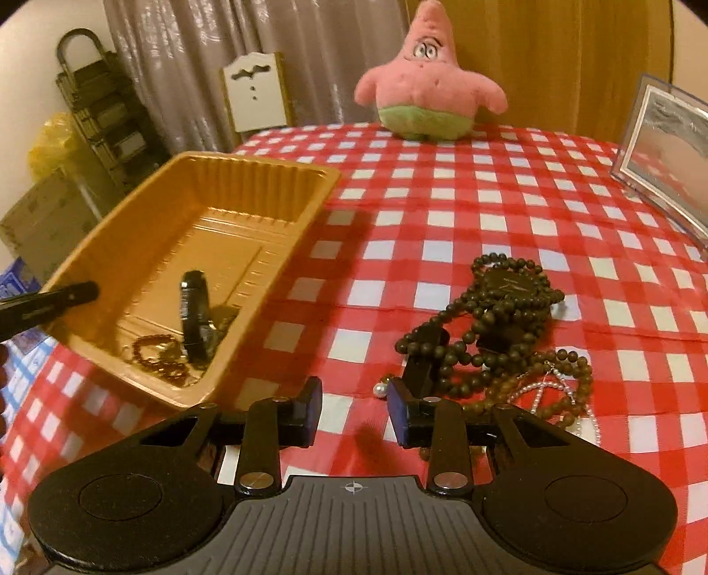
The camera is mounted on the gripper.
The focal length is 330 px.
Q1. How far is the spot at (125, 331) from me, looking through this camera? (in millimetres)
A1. Looks like 255 mm.

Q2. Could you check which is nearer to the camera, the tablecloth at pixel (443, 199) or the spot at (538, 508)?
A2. The spot at (538, 508) is in front.

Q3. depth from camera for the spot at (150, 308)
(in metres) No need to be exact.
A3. Somewhere near 0.27 m.

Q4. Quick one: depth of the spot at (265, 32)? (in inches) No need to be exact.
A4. Looks like 43 in.

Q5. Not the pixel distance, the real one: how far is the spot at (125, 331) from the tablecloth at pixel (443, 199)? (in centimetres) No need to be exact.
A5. Roughly 36 cm.

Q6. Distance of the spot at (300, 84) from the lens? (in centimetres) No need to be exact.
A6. About 128 cm from the camera.

